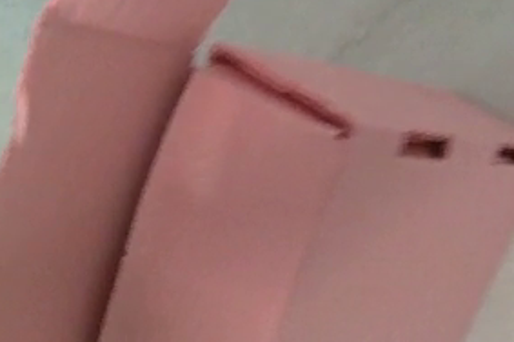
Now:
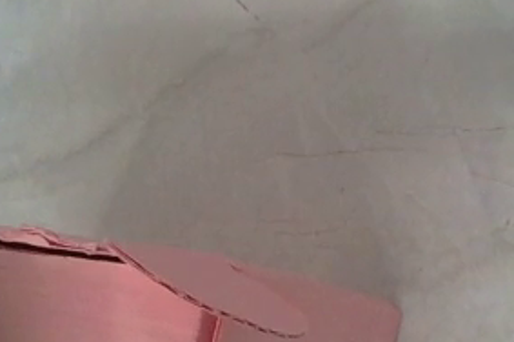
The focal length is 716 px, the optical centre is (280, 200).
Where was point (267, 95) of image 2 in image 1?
[491, 47]
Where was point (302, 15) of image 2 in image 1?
out of view
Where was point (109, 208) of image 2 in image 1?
hidden
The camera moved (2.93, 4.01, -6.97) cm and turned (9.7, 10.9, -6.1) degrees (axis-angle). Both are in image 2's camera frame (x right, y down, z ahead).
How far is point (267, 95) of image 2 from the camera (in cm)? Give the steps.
Same point in image 1: (491, 47)
Lens distortion: small
Corrected for the turn = (491, 47) rotated by (-9.7, -10.9, 6.1) degrees = (354, 189)
Parallax in y = 189 - 95 = 94 px
Pixels from centre = 189 - 200 = -11 px
Depth = (focal length × move down - pixels from centre × move ahead) / parallax = (716 × 4.01 - (-11) × (-6.97)) / 94 = (2871.16 - 76.67) / 94 = 2794.49 / 94 = 29.7 cm
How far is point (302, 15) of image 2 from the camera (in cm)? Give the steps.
Same point in image 1: out of view, so can't triangulate
Depth by eye ≈ 29.7 cm
